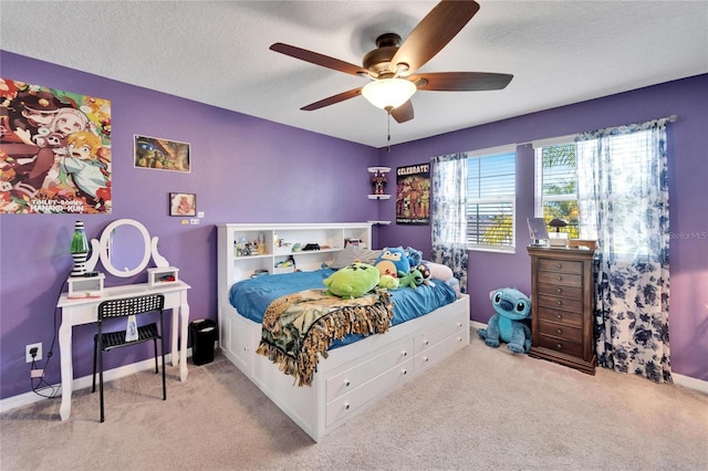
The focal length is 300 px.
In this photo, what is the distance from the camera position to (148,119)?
9.02ft

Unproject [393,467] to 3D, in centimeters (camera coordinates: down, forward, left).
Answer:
(130, 166, -22)

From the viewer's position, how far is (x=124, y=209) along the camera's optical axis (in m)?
2.66

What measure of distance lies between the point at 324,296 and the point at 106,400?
71.9 inches

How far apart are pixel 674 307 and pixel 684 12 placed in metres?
2.27

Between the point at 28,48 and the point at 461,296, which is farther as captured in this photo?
the point at 461,296

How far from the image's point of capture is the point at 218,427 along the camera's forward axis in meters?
1.98

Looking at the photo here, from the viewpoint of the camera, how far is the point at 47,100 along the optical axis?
2307 mm

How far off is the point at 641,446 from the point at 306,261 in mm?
3346

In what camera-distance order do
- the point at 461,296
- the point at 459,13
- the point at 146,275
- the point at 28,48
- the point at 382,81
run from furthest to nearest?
the point at 461,296 → the point at 146,275 → the point at 28,48 → the point at 382,81 → the point at 459,13

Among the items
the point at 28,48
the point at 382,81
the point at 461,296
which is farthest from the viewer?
the point at 461,296

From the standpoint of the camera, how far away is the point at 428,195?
4.30 metres

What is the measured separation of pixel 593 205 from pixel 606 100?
1010 mm

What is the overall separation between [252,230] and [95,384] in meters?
1.85

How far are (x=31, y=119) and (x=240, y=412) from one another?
2.70 m

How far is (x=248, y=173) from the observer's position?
343 cm

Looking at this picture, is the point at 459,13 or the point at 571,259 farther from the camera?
the point at 571,259

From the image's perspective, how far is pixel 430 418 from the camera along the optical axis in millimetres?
2068

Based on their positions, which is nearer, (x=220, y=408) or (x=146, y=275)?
(x=220, y=408)

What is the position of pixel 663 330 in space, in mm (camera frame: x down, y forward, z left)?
(815, 2562, -2663)

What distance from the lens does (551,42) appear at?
199cm

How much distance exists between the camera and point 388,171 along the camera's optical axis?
4797 mm

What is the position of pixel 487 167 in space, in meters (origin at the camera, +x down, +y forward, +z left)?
(-0.86, 3.75, -1.68)
